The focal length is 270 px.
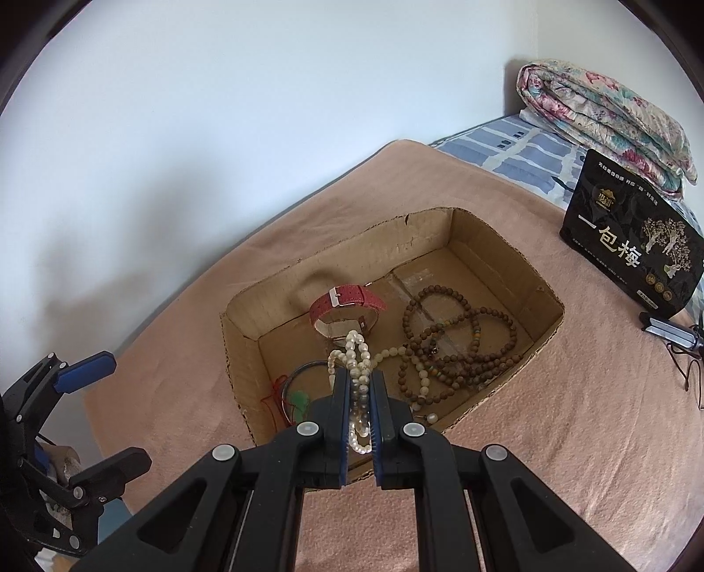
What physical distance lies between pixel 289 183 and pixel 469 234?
10.74 inches

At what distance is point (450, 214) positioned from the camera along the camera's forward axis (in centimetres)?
26.6

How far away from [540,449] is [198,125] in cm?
49.0

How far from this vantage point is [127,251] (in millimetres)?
250

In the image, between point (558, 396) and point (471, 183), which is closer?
point (558, 396)

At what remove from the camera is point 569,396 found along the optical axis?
0.189 m

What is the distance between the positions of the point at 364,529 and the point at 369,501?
2.6cm

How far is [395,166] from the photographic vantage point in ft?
1.399

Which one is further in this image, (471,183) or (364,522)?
(471,183)

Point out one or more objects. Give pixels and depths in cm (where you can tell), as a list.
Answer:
- cardboard box (545, 339): 16.8 cm
- pearl necklace (354, 359)

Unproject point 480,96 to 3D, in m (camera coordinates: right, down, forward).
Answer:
(0.373, -0.614, 0.553)

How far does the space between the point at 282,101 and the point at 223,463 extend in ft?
1.289

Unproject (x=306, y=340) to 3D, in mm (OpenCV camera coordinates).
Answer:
(-45, 34, 257)

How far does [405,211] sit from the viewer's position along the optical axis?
35.7 centimetres

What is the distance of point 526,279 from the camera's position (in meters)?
0.213

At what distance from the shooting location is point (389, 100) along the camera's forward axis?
1.286ft

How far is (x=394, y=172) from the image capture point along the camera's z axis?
419 millimetres

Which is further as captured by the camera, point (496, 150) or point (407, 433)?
point (496, 150)
